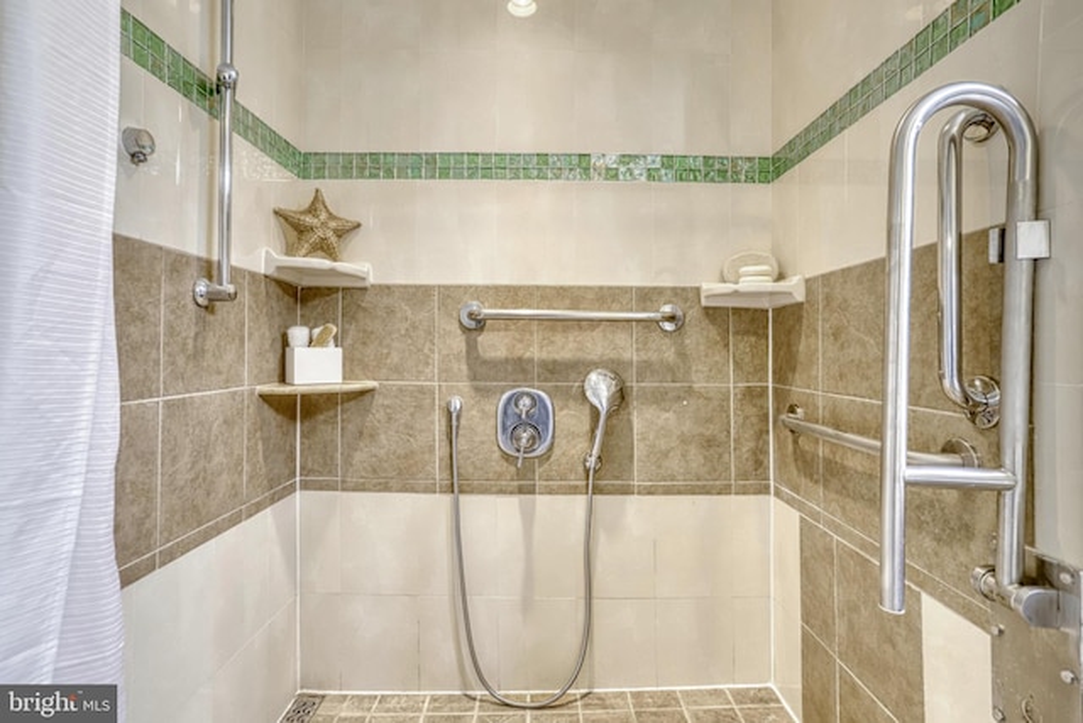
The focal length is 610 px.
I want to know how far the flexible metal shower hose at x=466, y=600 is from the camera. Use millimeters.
about 1818mm

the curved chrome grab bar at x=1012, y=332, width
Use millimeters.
about 226mm

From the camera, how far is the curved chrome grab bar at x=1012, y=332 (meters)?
about 1.002m

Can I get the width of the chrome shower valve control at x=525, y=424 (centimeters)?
about 16.7cm

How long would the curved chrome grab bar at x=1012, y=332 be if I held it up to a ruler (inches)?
about 33.3in

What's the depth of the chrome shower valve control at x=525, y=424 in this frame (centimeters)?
about 183.0cm

